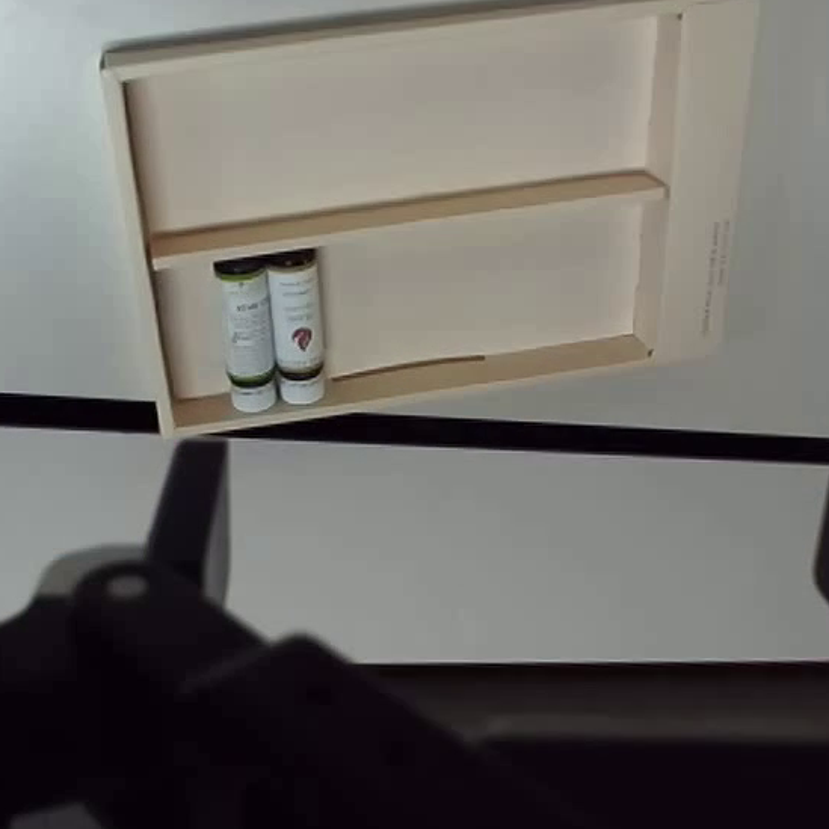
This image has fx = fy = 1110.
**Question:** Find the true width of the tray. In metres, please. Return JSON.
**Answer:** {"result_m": 0.191}

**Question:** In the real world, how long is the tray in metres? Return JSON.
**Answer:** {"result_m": 0.290}

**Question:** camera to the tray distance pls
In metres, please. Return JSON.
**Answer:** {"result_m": 0.519}

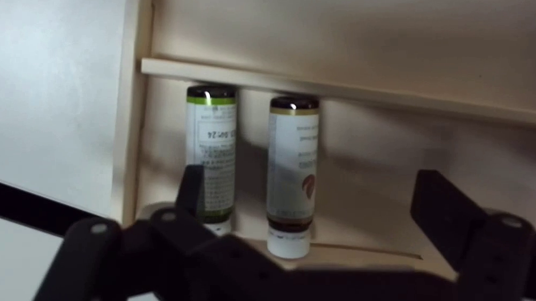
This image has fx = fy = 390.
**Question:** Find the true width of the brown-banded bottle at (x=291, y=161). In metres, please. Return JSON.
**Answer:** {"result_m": 0.024}

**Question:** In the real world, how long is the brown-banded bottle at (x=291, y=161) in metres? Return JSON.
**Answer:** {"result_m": 0.081}

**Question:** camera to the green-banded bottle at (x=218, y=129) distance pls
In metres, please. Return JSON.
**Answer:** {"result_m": 0.181}

